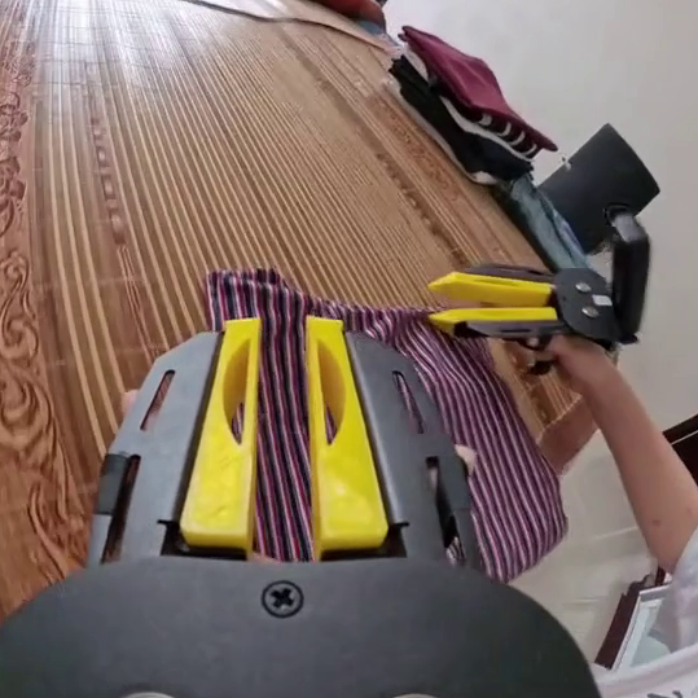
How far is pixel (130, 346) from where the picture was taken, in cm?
around 24.2 centimetres
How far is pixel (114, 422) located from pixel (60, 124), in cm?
around 34.2 centimetres
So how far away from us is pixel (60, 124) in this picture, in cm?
around 26.9 centimetres
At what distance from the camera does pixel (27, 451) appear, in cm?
around 16.9 centimetres
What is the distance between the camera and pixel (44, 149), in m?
around 0.248 metres
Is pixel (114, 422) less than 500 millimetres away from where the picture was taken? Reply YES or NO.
YES
